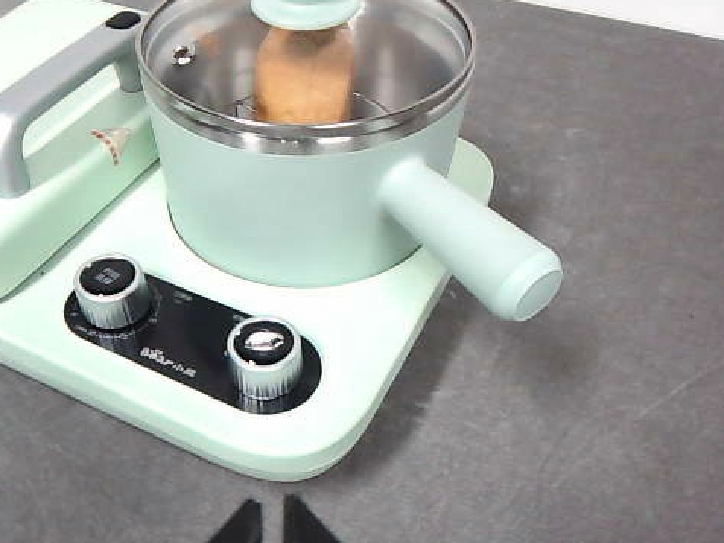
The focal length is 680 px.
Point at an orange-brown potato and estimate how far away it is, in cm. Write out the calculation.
Position in the image: (304, 75)
Edge pixels: (256, 74), (353, 74)
Size in the image = 353 − 256 = 97 px
True size ≈ 4.7 cm
Depth = focal length × true size ÷ size in the image = 680 × 4.7 ÷ 97 = 32.9 cm
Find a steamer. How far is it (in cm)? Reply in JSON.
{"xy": [295, 192], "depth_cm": 30.2}
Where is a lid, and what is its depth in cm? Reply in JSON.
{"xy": [379, 63], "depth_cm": 36.8}
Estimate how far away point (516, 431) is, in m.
0.356
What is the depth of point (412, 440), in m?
0.355
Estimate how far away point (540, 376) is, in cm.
37.8
